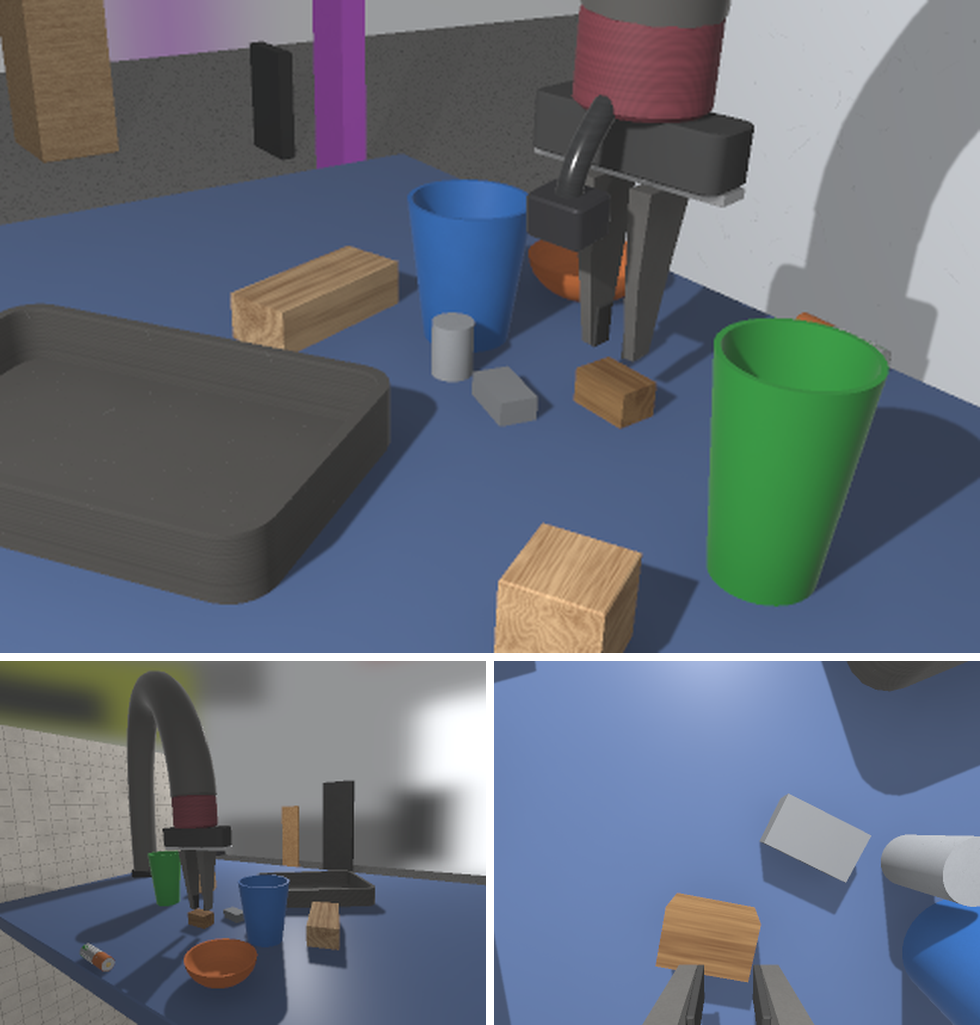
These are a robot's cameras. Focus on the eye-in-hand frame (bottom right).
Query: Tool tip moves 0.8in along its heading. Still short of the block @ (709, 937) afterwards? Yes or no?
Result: no
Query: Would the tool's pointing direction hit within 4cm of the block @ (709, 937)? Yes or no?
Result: yes
